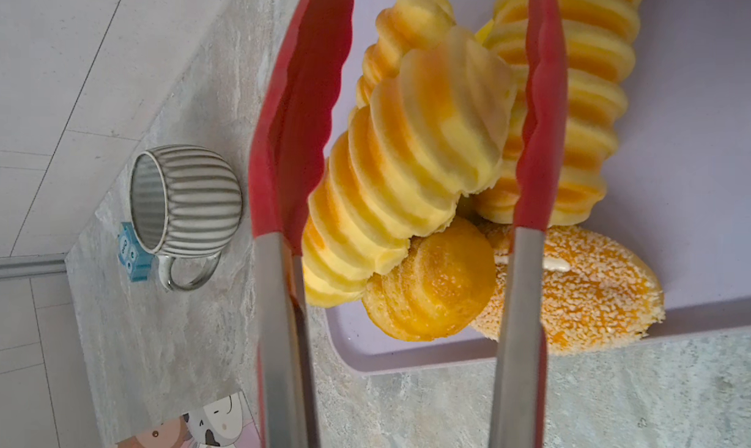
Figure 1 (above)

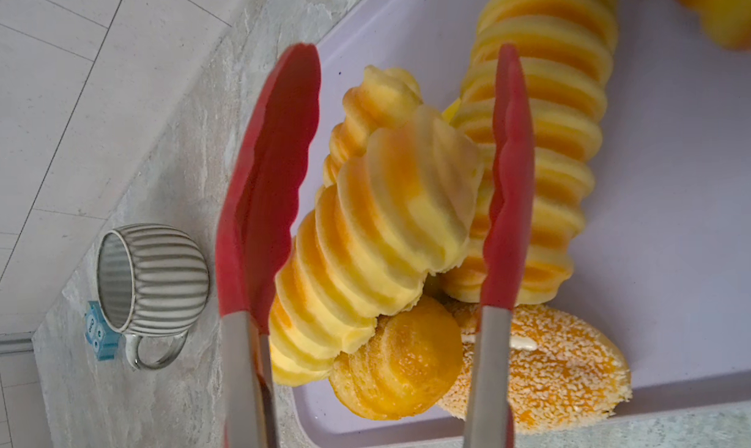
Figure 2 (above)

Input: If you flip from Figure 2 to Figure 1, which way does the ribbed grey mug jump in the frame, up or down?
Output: Up.
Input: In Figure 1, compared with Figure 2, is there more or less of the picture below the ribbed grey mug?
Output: More.
